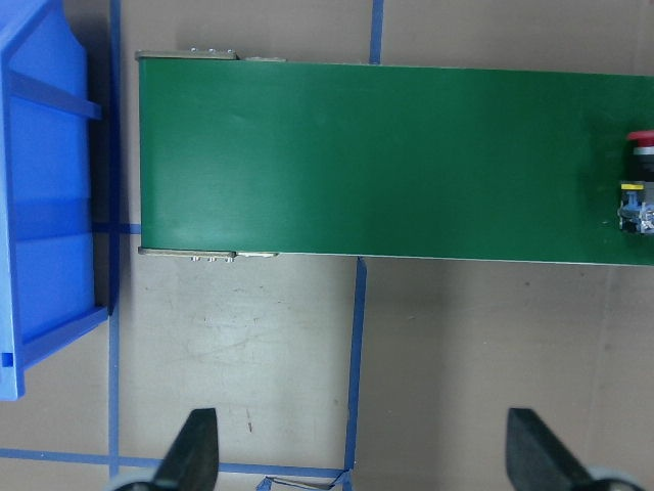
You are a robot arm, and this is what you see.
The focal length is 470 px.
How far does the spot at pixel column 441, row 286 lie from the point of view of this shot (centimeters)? About 46.0 cm.
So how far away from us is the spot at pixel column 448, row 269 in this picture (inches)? About 18.0 in.
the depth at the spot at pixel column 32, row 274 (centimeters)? About 35.8 cm.
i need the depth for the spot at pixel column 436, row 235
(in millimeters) About 387 mm.
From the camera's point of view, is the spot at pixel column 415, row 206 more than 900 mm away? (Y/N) N.
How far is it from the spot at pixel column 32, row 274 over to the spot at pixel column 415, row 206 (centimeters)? About 30.1 cm.
